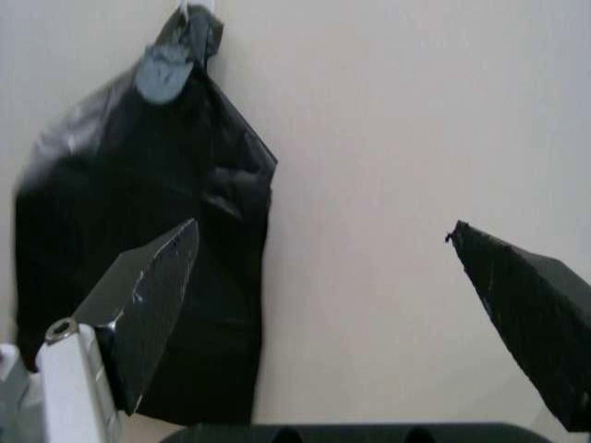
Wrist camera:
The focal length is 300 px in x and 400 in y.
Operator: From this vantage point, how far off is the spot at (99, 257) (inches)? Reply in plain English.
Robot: The spot at (99, 257) lies at roughly 14.8 in from the camera.
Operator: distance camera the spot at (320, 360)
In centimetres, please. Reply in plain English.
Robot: In camera coordinates, the spot at (320, 360) has a depth of 43.7 cm.
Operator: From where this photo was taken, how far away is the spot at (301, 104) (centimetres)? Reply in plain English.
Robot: In camera coordinates, the spot at (301, 104) has a depth of 39.3 cm.
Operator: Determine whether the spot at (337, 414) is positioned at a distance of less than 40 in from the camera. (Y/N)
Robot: Y.
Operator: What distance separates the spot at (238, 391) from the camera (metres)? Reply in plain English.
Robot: The distance between the lens and the spot at (238, 391) is 0.374 m.
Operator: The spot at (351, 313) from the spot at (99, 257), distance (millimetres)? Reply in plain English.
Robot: From the spot at (351, 313) to the spot at (99, 257) it is 336 mm.
